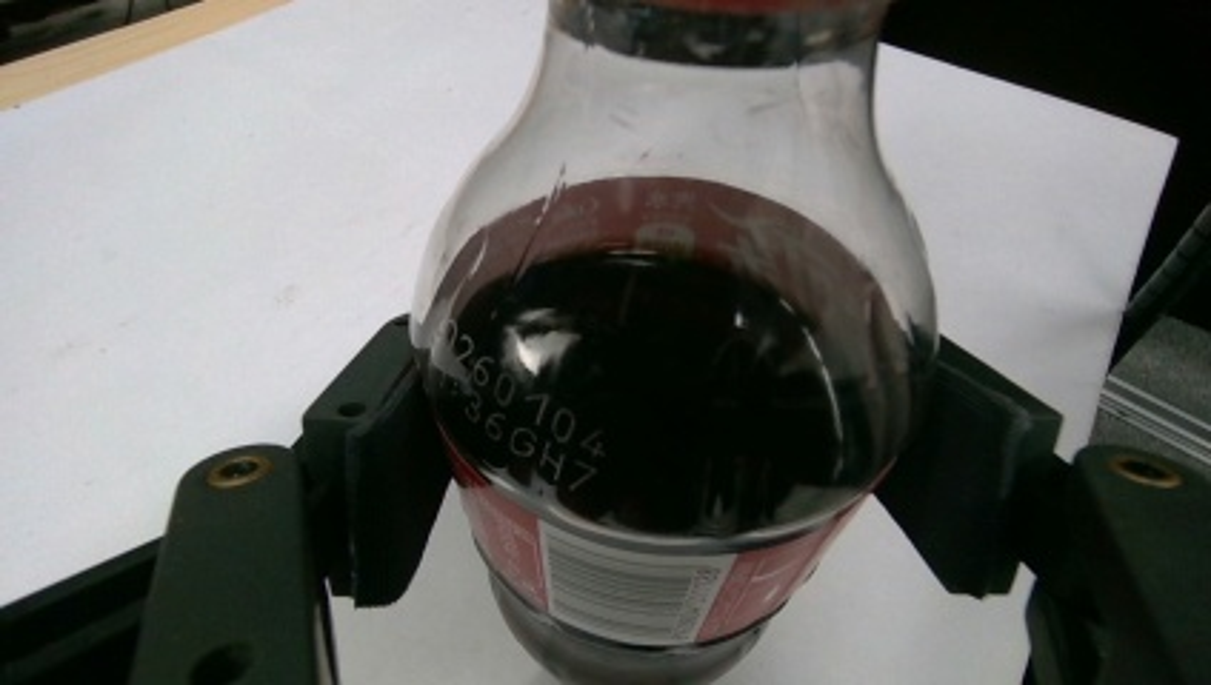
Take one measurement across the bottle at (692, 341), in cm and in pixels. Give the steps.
Actual span ≈ 6.9 cm
Endpoints: (415, 341), (935, 341)
Span in the image = 935 - 415 = 520 px
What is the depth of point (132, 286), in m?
0.24
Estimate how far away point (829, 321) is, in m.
0.07
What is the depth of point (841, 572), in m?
0.18
